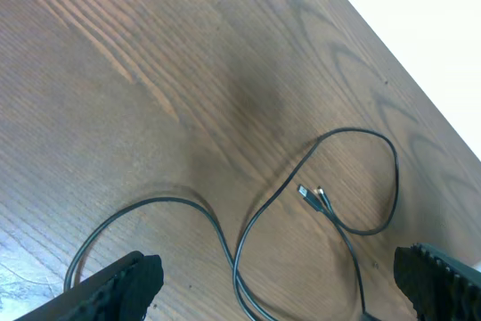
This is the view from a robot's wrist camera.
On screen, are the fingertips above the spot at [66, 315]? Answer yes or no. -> Yes.
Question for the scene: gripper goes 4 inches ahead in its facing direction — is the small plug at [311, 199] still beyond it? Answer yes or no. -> yes
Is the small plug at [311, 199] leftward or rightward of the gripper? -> Right, as far as I can tell.
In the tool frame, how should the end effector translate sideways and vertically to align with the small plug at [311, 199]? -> It's 1.8 inches right and 5.6 inches down in the gripper's frame.
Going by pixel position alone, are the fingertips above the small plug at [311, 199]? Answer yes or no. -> No.
